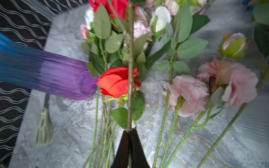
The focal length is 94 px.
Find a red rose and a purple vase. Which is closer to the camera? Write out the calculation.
Red rose: pixel (116, 82), depth ≈ 16.0 cm
Purple vase: pixel (58, 77), depth ≈ 19.1 cm
Compare the depths: 16.0 < 19.1
Closer to the camera: red rose
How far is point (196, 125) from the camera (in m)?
0.173
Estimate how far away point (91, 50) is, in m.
0.230
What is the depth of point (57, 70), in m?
0.188
